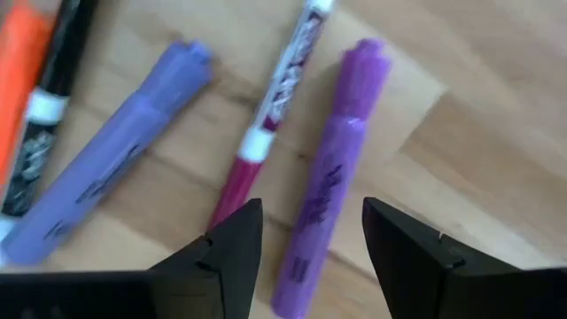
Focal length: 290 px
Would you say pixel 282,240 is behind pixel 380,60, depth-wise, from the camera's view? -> Yes.
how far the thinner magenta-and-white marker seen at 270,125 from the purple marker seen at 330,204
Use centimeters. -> 3.8 cm.
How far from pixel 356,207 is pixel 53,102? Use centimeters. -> 13.1 cm.
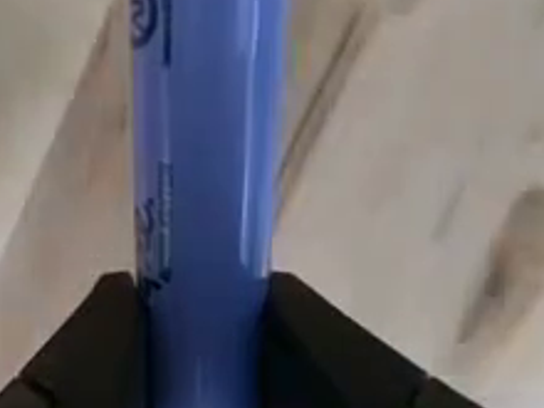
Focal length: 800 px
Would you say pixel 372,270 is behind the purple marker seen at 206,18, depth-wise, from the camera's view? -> Yes.
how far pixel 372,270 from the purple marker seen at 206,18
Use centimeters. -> 7.3 cm.
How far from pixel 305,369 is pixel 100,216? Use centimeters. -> 6.3 cm.
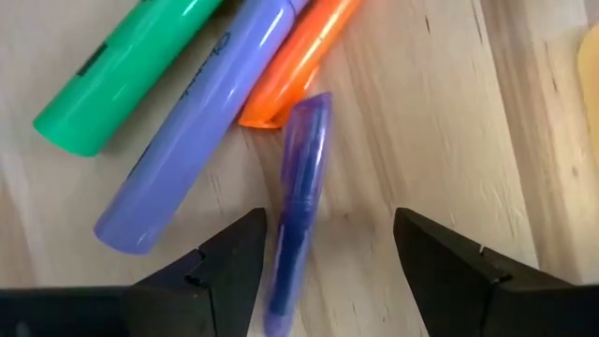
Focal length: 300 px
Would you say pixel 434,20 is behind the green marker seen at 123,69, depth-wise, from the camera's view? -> Yes.
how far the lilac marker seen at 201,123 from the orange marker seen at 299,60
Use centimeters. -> 3.6 cm.
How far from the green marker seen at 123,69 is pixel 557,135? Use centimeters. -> 15.4 cm.
